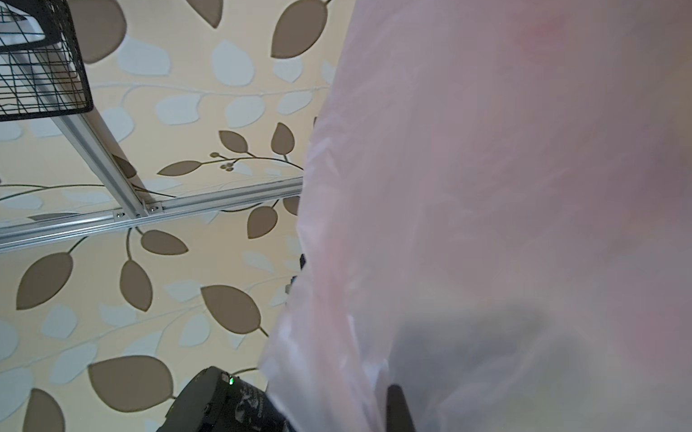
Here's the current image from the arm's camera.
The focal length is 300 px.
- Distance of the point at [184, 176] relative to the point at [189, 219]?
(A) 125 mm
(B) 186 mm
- A
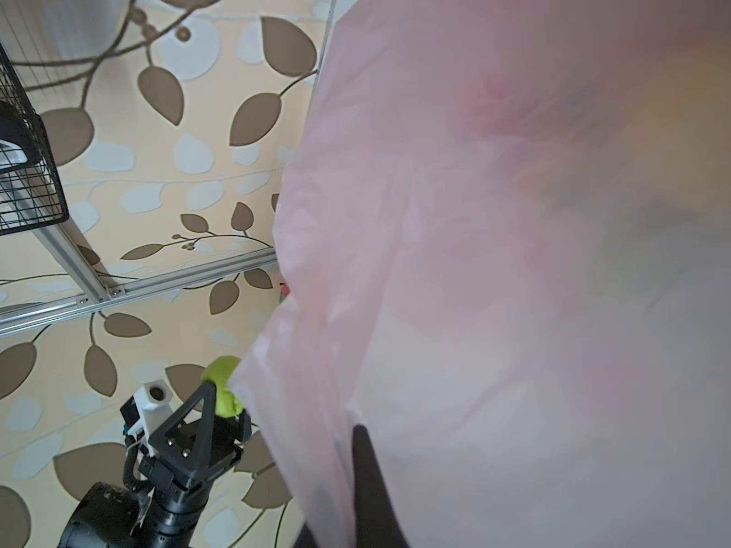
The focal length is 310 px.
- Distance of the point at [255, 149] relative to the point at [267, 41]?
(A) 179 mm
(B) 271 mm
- A
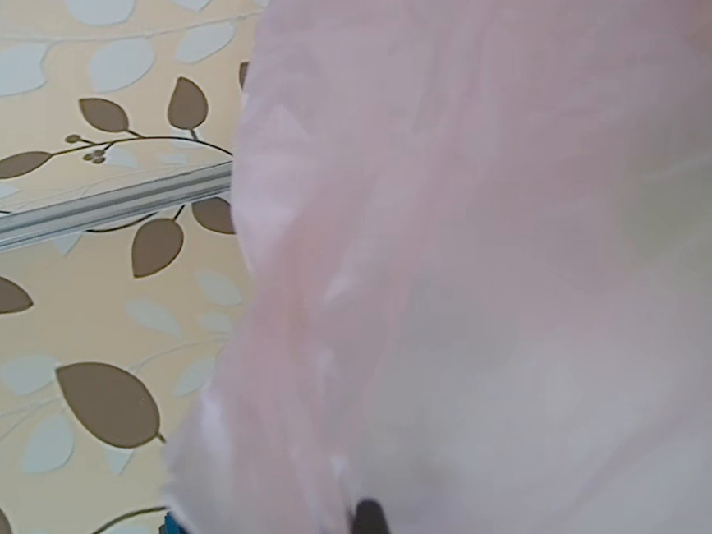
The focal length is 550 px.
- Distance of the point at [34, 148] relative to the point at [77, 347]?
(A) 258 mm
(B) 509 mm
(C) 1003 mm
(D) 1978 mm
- A
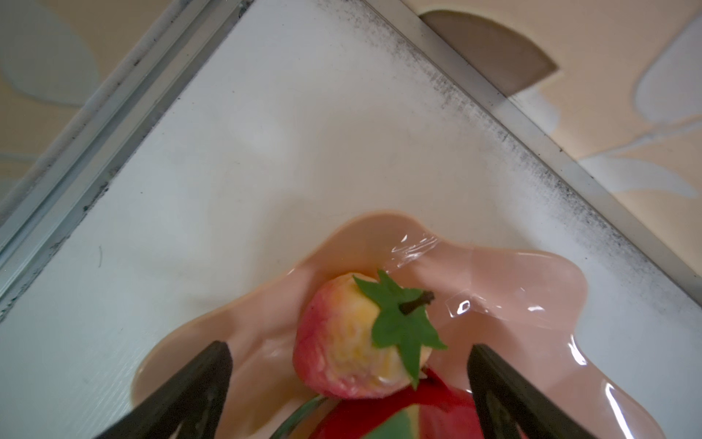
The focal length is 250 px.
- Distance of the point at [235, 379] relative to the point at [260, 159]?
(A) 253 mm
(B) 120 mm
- B
